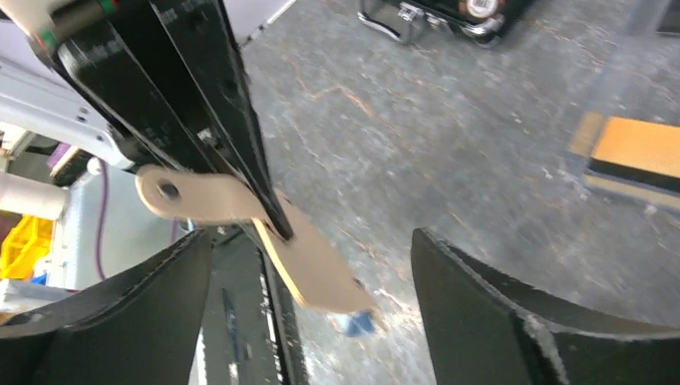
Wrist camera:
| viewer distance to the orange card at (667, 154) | 312mm |
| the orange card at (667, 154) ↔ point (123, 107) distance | 347mm |
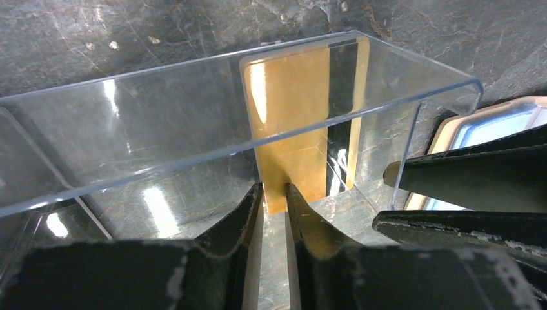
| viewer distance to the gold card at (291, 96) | 119mm |
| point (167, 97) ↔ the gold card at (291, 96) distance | 51mm |
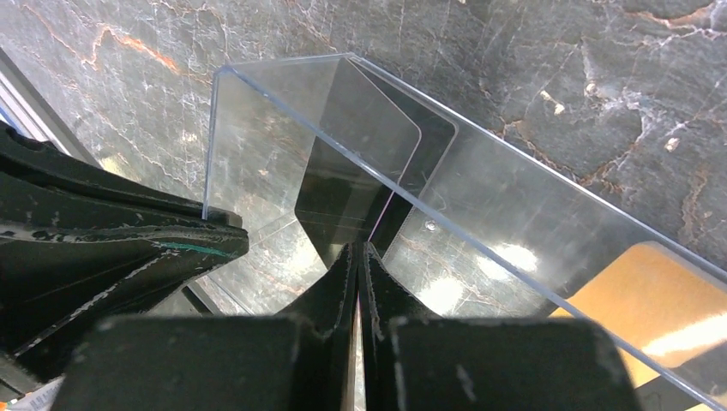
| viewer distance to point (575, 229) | 126mm |
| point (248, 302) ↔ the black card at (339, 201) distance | 147mm |
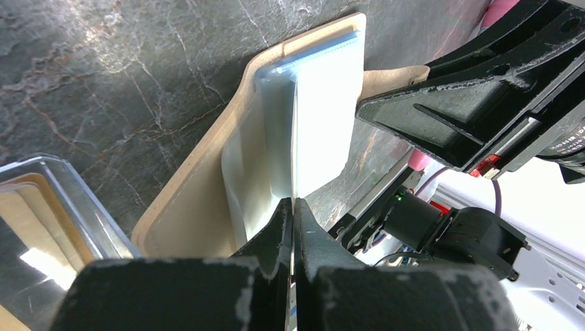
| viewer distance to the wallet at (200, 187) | 134mm |
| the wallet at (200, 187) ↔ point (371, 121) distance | 115mm |
